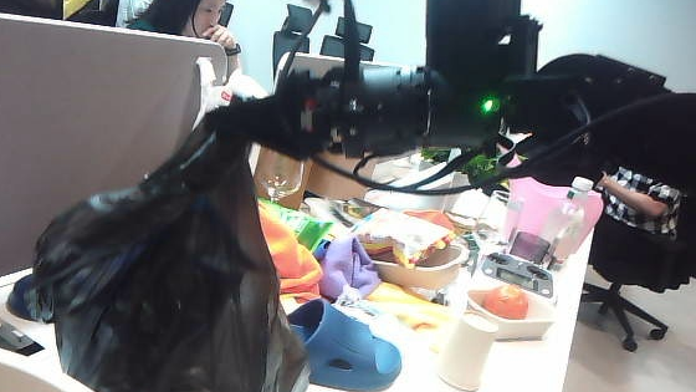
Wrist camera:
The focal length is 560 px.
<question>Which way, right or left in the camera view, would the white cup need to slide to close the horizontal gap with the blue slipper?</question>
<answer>Left</answer>
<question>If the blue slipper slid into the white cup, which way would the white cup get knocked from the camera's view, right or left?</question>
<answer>Right</answer>
